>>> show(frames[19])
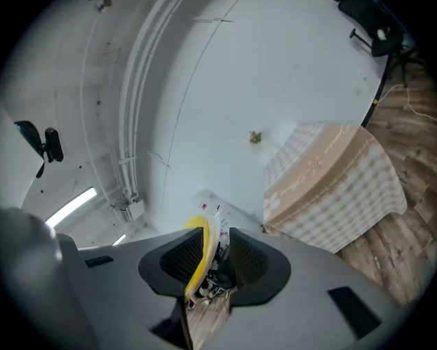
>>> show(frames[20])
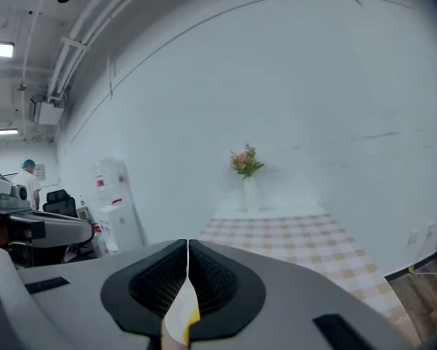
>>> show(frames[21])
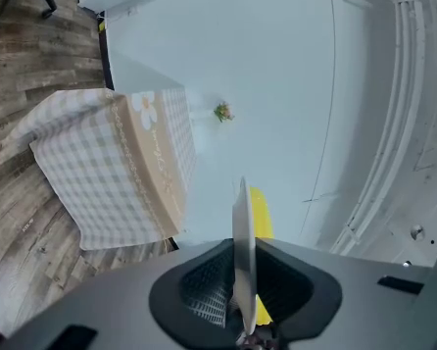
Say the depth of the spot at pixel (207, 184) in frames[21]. around 1.34 meters
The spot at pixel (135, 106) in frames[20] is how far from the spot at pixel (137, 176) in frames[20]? around 0.63 meters
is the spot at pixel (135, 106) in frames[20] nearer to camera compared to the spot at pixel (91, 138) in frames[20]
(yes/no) yes
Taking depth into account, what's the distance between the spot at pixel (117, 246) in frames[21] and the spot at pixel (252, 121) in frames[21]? around 1.16 meters
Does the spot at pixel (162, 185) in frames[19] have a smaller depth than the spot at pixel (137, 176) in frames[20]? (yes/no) no
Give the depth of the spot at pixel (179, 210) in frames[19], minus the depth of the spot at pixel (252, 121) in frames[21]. 1.22 meters
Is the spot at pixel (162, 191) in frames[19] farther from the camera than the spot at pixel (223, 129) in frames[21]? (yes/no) yes
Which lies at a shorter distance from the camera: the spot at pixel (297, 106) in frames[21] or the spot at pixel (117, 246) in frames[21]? the spot at pixel (117, 246) in frames[21]
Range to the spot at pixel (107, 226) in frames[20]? around 0.92 meters
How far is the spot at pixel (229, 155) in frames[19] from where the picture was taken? around 1.19 meters
